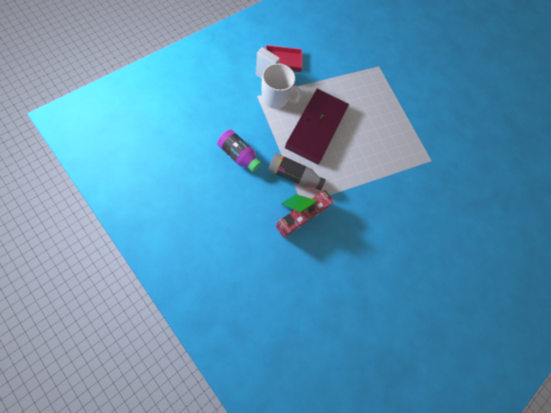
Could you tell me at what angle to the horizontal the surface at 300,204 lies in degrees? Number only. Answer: 57
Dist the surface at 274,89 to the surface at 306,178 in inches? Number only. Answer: 9
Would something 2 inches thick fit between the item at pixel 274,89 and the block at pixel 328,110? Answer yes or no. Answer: No
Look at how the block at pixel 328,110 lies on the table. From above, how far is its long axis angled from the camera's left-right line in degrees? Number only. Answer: 63
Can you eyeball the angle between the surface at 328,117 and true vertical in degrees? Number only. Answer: 89
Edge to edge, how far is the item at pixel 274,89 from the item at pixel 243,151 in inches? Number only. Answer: 5
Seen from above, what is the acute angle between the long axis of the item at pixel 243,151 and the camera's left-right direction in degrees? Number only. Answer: 43
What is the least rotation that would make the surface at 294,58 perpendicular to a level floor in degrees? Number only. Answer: 89
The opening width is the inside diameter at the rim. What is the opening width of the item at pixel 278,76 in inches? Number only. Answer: 3
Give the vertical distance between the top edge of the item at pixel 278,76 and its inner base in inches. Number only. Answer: 3
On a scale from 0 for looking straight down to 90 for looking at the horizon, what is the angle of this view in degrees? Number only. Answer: 19
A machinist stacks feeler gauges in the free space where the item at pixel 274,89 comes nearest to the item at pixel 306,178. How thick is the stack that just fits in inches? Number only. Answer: 5
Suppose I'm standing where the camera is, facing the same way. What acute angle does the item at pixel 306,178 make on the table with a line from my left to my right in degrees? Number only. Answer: 24
